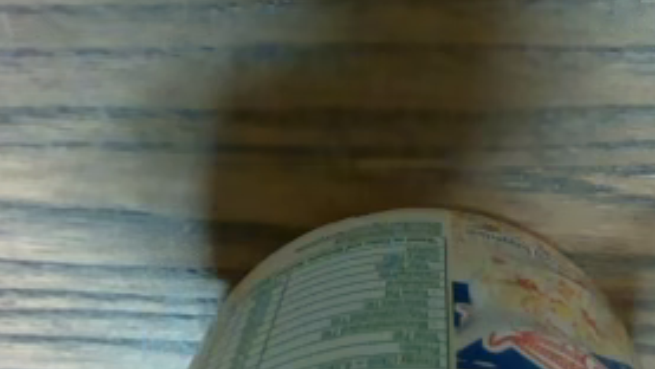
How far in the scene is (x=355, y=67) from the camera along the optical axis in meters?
0.105

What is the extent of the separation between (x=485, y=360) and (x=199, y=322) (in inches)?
2.37

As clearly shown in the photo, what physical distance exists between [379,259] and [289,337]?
17 mm

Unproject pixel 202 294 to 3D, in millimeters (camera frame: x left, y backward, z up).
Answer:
(19, -121, -17)

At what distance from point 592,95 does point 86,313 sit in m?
0.083

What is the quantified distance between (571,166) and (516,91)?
14 millimetres

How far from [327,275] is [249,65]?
0.031m

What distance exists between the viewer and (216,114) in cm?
11.0

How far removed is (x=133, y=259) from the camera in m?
0.120

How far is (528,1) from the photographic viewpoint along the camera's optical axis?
0.324ft

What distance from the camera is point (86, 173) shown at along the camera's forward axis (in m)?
0.116

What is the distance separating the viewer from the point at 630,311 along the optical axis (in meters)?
0.114

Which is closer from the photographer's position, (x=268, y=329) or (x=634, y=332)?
(x=268, y=329)

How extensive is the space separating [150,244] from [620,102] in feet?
0.235

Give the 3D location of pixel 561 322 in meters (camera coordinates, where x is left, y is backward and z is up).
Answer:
(-0.027, -0.086, -0.016)

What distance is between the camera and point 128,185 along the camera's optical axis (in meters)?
0.116

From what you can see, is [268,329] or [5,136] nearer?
[268,329]

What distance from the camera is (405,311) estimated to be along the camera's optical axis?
0.084 meters

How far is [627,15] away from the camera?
9.8 centimetres

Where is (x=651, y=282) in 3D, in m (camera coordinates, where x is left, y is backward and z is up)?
(-0.050, -0.112, -0.015)

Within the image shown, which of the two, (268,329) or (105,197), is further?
(105,197)
